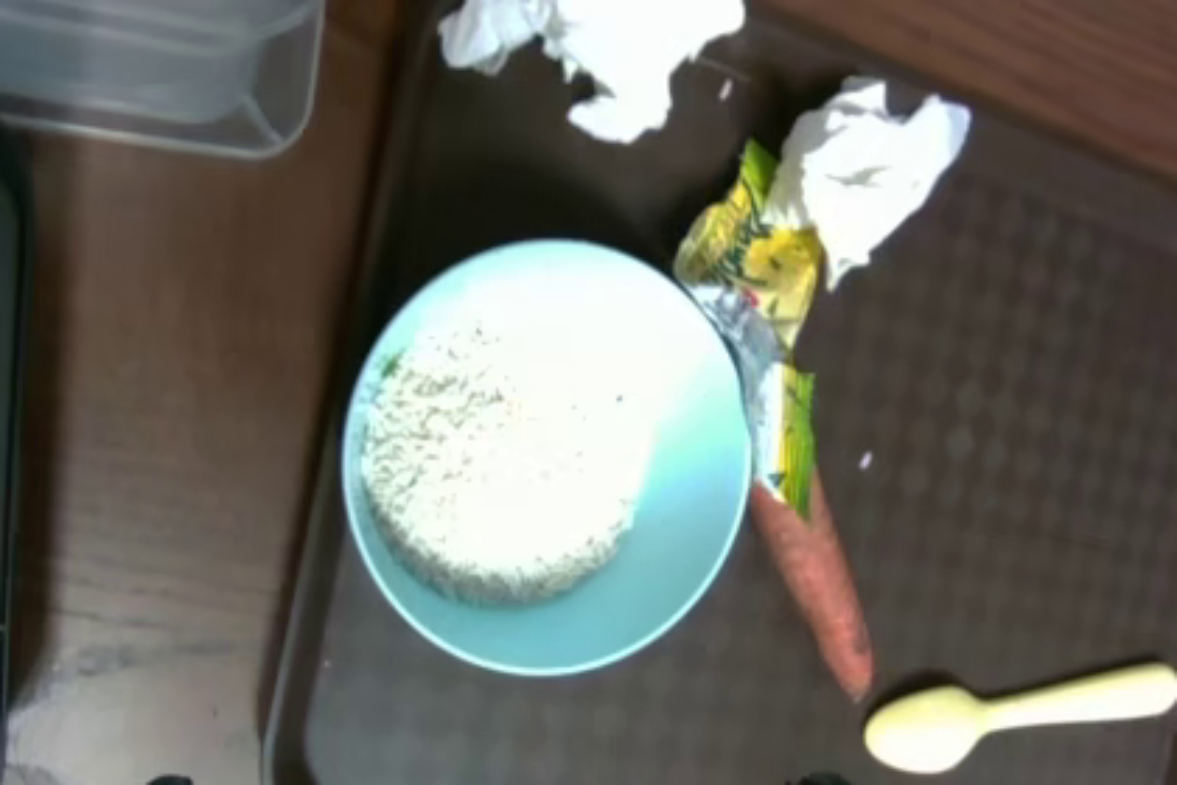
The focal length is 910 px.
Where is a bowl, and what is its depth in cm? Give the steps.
Pixel: (567, 278)
Endpoints: (546, 242), (546, 674)
Apparent size = 674 − 242 = 432 px
True size ≈ 12.1 cm
Distance = focal length × true size ÷ apparent size = 910 × 12.1 ÷ 432 = 25.5 cm
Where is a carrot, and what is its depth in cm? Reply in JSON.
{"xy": [802, 542], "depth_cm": 30.5}
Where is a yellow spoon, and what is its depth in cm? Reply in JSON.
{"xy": [926, 727], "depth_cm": 34.8}
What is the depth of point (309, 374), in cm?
27.6
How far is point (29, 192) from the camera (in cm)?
24.3
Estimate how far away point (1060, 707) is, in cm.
37.1
